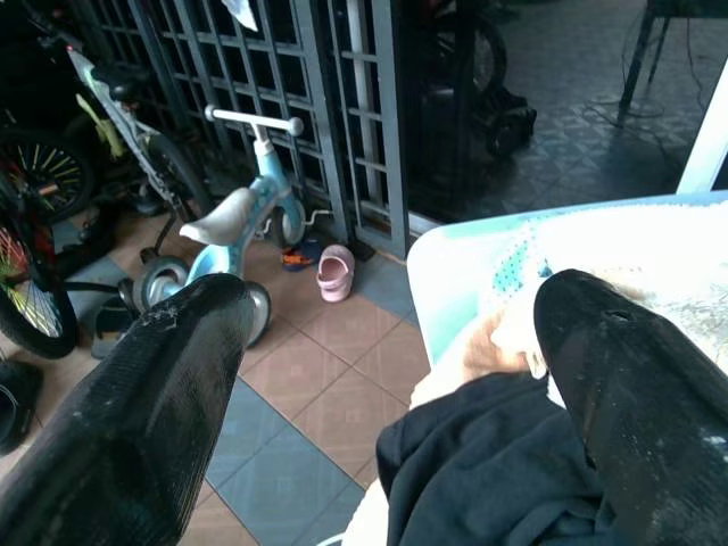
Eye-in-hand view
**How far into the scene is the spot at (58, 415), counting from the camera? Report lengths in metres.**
0.059 m

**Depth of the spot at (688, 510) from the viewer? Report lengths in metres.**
0.059 m

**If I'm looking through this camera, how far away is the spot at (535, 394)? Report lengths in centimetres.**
27.7 cm

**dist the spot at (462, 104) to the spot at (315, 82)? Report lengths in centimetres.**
38.1 cm

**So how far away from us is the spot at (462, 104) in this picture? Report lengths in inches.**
46.9 in

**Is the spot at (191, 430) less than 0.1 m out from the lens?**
yep

